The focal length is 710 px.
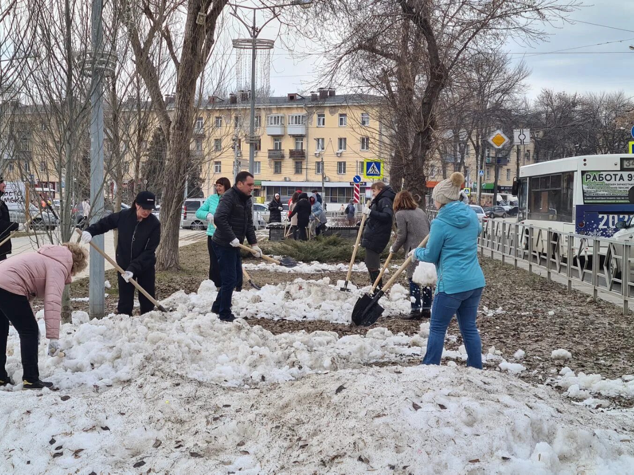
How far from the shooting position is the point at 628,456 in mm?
3965

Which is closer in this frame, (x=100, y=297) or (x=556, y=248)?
(x=100, y=297)

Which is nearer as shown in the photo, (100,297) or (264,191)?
(100,297)

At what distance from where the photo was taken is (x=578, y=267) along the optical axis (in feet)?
37.8

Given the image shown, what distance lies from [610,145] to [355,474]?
54.9 metres

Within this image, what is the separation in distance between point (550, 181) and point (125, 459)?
15558 mm

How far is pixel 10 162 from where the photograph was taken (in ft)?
18.0

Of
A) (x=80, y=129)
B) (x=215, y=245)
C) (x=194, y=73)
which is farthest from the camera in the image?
(x=194, y=73)

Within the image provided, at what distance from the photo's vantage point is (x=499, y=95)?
37.0 m

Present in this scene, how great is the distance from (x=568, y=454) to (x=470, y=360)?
204cm

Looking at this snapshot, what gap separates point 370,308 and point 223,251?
72.4 inches

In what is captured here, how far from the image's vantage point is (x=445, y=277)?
570 centimetres

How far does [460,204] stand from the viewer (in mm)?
5848

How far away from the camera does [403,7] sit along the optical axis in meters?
16.8

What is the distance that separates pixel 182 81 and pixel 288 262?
397 cm

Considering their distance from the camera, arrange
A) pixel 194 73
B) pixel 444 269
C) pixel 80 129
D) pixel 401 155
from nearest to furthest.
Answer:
pixel 444 269, pixel 80 129, pixel 194 73, pixel 401 155

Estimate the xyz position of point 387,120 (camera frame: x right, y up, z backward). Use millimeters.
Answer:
(2222, 3713, -22616)

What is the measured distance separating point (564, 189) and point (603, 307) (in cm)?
681

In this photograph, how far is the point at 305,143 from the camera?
2916 inches

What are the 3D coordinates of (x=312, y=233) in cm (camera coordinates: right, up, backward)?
(-16, 13, -2383)

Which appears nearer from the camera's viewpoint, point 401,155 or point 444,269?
point 444,269

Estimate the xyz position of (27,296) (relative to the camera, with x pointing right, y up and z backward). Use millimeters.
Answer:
(-2188, -443, -5286)

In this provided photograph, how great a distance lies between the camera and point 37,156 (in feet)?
26.8
